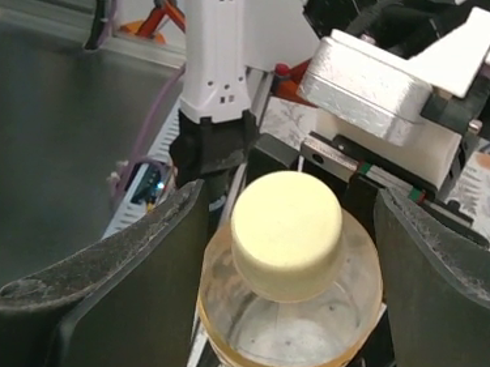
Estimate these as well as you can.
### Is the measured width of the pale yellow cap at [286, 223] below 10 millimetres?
no

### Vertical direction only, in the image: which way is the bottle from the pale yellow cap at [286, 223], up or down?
down

